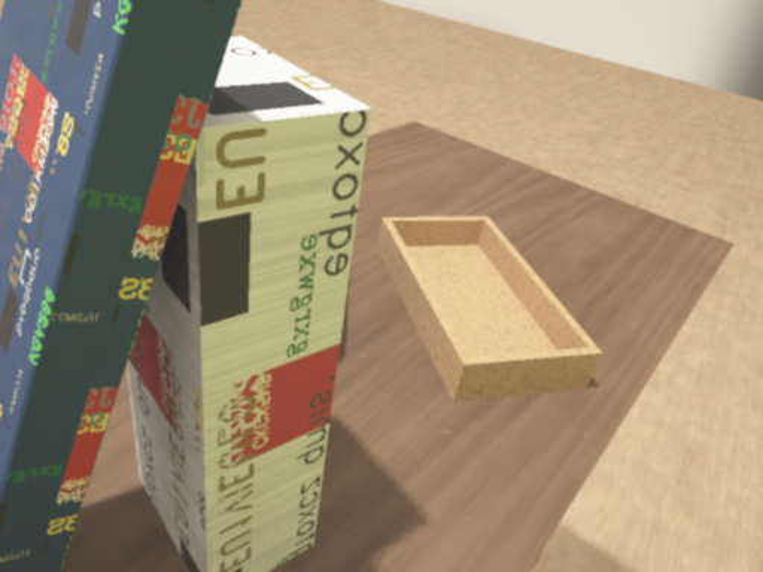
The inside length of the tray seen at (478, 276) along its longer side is 12.2 cm.
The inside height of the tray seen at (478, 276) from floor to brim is 1.8 cm.
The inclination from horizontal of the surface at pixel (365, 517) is 0°.
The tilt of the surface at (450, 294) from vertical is 90°.
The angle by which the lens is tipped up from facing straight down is 57°.
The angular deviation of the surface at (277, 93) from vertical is 90°.
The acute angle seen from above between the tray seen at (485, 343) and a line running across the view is 74°.
